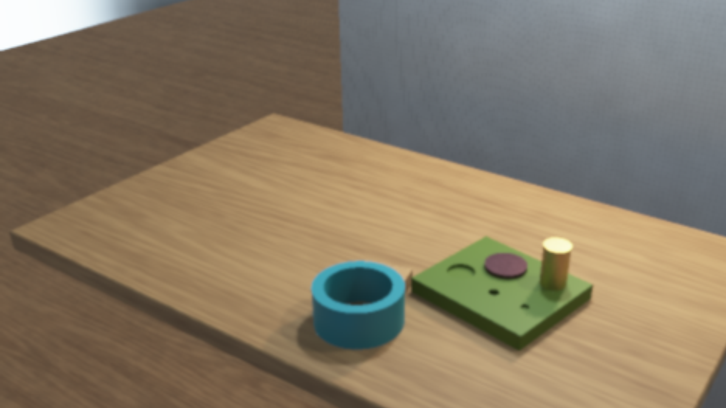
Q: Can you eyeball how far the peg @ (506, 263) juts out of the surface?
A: Approximately 0.6 cm.
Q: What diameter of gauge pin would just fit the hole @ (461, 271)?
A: Approximately 3.4 cm.
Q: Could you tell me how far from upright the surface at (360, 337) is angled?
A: Approximately 0 deg.
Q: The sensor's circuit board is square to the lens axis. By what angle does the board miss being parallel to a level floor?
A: Approximately 62 deg.
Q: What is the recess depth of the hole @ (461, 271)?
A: Approximately 0.5 cm.
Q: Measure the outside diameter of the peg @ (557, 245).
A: Approximately 3.1 cm.
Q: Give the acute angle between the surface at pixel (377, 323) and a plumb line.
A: Approximately 0 deg.
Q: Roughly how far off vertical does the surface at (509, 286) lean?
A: Approximately 88 deg.
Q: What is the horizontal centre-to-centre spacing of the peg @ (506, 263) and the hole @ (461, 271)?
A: Approximately 5.4 cm.
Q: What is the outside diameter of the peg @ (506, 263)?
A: Approximately 5.1 cm.
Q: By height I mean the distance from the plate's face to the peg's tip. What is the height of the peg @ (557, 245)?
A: Approximately 5.2 cm.
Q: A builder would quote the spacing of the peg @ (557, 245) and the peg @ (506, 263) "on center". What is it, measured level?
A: Approximately 6.1 cm.
